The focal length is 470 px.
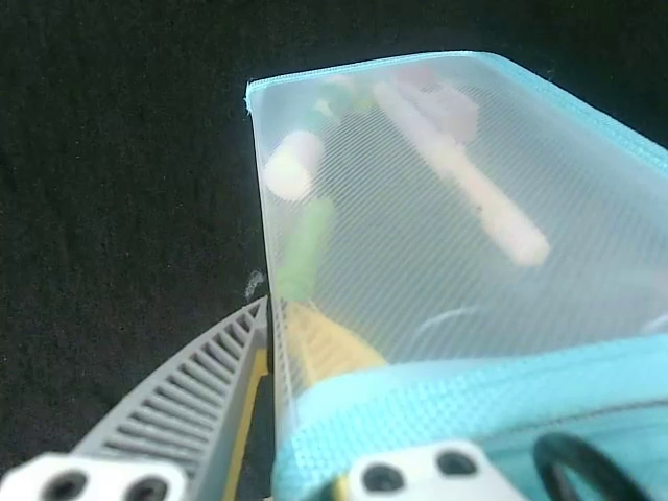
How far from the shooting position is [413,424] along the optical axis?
8.4cm

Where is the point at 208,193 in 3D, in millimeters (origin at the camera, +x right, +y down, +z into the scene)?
(-62, -27, 255)

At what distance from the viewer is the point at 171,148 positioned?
0.253 meters

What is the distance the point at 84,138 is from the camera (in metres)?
0.253

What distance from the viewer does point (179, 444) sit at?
0.081 m

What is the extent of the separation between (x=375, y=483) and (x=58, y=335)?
24.8cm

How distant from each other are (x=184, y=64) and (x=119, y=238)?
0.099 meters

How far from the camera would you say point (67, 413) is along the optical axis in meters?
0.271

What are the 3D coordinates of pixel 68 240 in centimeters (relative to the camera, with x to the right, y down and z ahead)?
(-13.7, -0.2, 25.7)

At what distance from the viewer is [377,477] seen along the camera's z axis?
0.071m

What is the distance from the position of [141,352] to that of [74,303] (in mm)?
45

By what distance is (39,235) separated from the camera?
257 mm

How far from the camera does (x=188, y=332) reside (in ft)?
0.881

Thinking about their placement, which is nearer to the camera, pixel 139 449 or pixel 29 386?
pixel 139 449

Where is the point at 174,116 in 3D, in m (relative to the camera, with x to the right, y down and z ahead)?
(-0.078, -0.068, 0.252)

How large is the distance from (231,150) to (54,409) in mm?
178

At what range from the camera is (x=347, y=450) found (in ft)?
0.260

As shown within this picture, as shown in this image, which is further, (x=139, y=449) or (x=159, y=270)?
(x=159, y=270)

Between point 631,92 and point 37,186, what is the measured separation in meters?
0.325

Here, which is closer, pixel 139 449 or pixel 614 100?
pixel 139 449

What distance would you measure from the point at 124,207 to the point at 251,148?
0.245 feet
